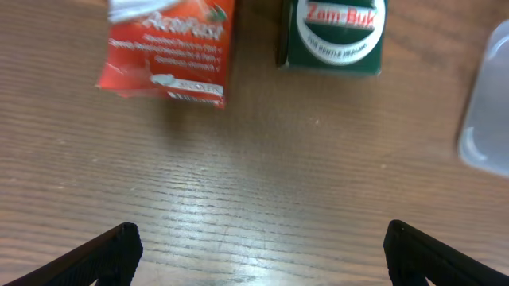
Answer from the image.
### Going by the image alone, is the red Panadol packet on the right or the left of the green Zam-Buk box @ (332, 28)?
Left

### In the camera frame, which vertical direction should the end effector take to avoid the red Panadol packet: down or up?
Down

